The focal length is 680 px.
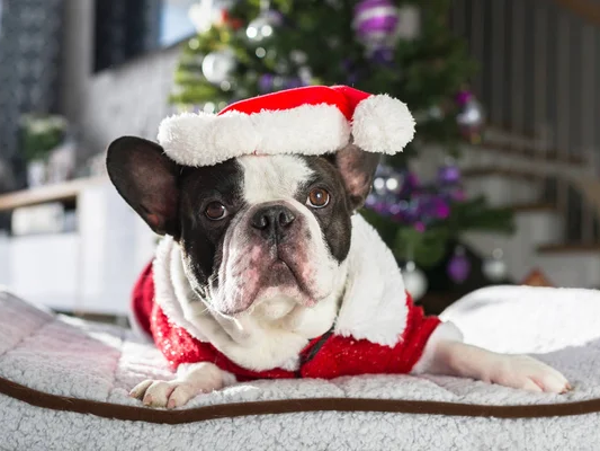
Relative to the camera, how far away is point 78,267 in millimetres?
3446

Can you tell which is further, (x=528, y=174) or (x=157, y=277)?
(x=528, y=174)

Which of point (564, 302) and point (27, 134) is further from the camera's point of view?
point (27, 134)

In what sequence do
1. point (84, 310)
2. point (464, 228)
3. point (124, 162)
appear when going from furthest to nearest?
1. point (84, 310)
2. point (464, 228)
3. point (124, 162)

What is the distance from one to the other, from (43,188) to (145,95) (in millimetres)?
782

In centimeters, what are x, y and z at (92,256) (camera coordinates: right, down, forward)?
(-101, 15, 329)

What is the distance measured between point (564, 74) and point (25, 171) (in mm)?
3686

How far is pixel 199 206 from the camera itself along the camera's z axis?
1023mm

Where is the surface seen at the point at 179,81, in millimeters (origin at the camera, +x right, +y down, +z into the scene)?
(-454, -541, 2552)

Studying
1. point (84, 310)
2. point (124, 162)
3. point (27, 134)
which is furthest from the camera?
point (27, 134)

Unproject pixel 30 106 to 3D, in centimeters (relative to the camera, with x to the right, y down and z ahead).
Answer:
(-190, -84, 477)

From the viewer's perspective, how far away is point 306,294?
94 cm

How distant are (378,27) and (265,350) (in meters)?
1.43

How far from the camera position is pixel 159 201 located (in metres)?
1.10

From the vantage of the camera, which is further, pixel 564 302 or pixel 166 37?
pixel 166 37

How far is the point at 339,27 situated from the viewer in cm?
228

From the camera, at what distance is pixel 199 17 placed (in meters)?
2.73

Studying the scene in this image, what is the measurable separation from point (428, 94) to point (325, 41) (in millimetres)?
387

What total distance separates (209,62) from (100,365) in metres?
1.52

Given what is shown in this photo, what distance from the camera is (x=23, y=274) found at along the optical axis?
385 centimetres

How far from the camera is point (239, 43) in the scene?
91.3 inches

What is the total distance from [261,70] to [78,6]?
3.07 meters

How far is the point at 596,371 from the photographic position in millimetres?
917
